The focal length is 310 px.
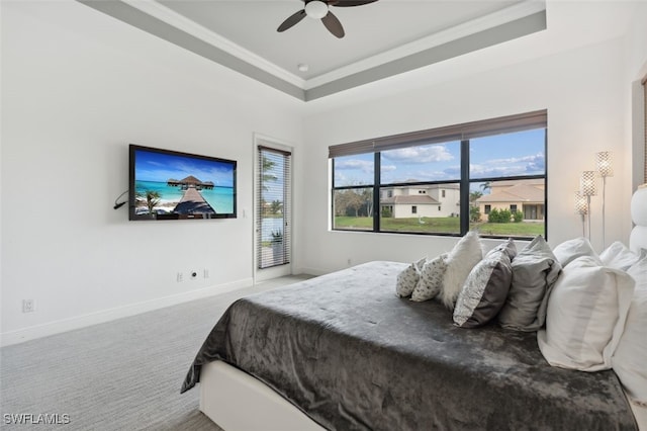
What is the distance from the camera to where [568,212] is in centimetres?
330

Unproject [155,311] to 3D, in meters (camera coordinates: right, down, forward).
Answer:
(-1.90, 1.08, 3.52)

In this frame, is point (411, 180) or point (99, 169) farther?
point (411, 180)

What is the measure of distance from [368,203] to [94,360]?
3814mm

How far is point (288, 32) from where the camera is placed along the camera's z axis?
11.3ft

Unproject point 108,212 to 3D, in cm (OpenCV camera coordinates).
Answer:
(-225, -3, 326)

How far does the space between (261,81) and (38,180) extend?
8.71ft

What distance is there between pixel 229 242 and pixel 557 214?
4.03 meters

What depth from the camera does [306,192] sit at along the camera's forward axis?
5562 millimetres

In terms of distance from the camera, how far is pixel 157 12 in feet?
9.98

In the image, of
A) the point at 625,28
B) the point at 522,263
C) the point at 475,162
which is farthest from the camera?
the point at 475,162

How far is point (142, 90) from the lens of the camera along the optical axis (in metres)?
3.50

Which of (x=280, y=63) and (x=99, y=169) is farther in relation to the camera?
(x=280, y=63)

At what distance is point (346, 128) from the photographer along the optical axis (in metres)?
5.04

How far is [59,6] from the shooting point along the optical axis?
260 centimetres

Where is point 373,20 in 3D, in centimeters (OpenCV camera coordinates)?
(52, -203, 325)

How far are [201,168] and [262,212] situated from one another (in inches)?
50.3

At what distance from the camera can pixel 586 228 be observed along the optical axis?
10.5 feet

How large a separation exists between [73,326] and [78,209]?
3.67ft

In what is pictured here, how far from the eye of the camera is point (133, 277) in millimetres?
3438

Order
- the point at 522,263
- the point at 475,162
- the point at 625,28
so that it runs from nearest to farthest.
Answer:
the point at 522,263
the point at 625,28
the point at 475,162

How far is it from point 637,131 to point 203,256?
4723 mm

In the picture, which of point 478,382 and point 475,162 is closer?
point 478,382
